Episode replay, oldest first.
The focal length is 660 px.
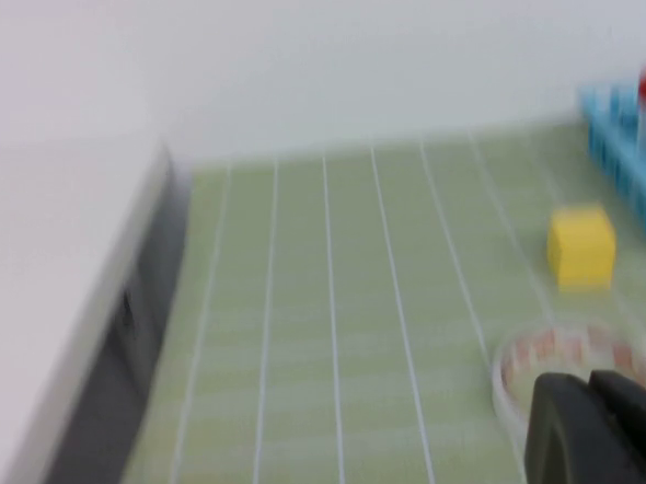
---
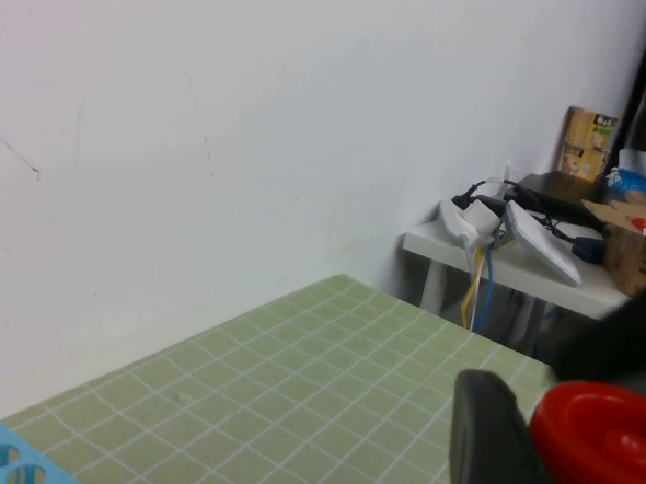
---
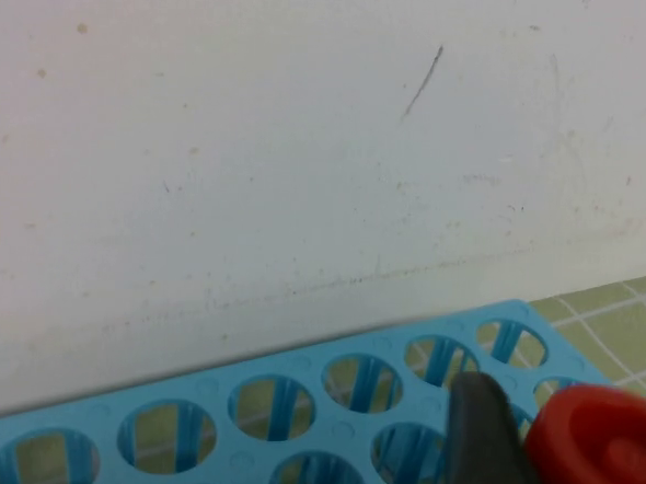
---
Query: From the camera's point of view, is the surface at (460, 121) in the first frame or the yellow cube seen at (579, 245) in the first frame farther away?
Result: The surface at (460, 121) in the first frame.
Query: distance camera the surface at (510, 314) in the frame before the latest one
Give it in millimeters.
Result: It's 1260 millimeters away.
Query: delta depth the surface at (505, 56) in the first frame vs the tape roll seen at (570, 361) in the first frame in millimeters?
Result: About 231 millimeters.
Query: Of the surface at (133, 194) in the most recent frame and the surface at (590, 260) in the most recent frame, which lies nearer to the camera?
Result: It's the surface at (133, 194) in the most recent frame.
